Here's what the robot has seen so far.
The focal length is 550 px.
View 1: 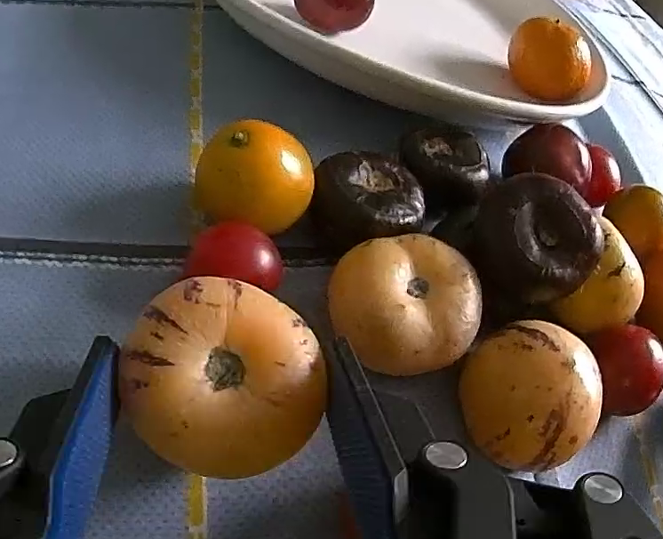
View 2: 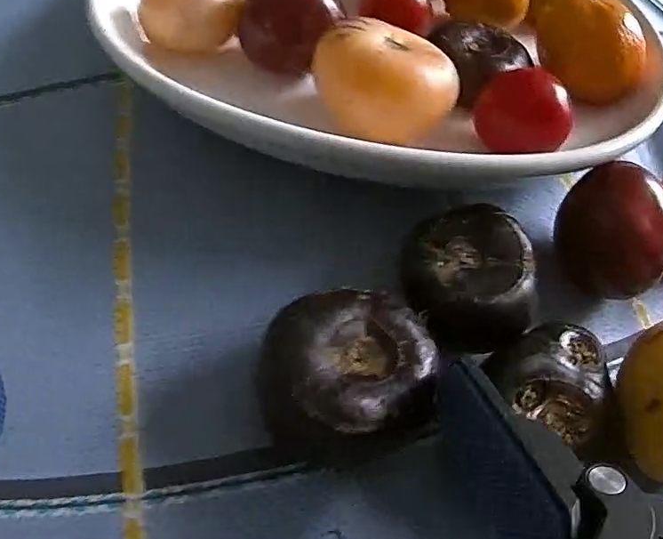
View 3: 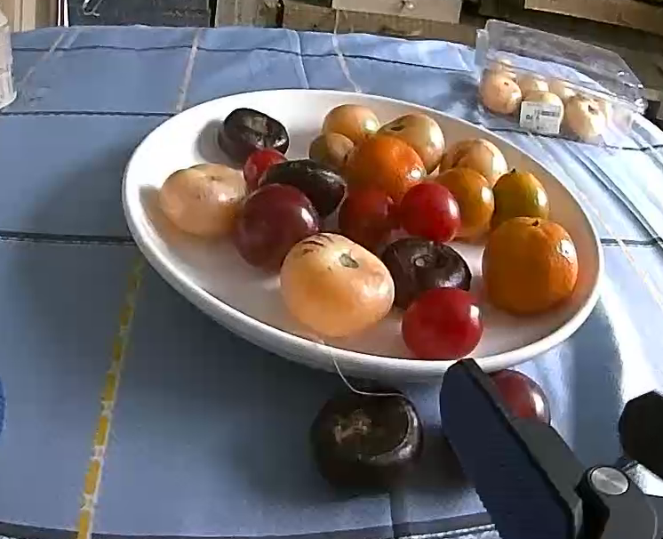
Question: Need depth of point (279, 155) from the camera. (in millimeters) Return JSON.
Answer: {"result_mm": 309}

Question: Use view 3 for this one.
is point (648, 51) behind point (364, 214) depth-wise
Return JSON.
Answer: {"result": true}

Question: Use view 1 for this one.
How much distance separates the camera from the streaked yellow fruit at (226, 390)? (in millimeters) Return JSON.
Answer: {"result_mm": 110}

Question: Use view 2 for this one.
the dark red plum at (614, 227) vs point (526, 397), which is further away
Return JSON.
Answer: {"result": "dark red plum at (614, 227)"}

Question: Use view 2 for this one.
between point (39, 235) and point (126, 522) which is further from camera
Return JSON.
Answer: {"result": "point (39, 235)"}

